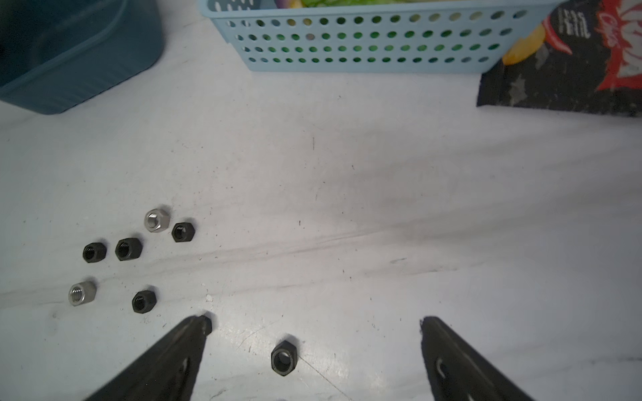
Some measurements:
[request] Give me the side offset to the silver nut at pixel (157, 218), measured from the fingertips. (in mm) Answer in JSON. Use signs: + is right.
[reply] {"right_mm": -189}
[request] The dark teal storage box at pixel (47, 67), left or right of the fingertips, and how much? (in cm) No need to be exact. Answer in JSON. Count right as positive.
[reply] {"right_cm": -30}
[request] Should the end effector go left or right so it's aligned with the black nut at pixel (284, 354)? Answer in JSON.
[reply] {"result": "left"}
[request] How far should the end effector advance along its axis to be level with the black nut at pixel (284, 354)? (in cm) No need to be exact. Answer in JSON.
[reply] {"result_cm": 7}
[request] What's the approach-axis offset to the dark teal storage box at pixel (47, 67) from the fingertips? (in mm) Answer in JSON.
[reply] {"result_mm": 221}
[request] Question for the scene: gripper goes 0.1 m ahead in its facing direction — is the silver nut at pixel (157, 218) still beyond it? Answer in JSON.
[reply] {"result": true}
